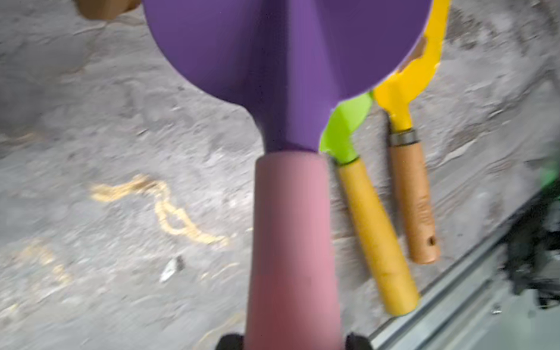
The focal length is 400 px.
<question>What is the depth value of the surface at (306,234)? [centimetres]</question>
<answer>8.5 centimeters</answer>
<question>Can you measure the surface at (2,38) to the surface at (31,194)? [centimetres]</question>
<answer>5.8 centimeters</answer>
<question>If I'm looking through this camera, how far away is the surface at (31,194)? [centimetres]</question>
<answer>16.9 centimeters</answer>
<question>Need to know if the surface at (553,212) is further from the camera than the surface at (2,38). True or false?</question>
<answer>true</answer>
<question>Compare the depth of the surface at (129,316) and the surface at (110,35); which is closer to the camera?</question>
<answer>the surface at (110,35)</answer>
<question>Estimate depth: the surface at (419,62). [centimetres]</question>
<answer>27.3 centimeters</answer>
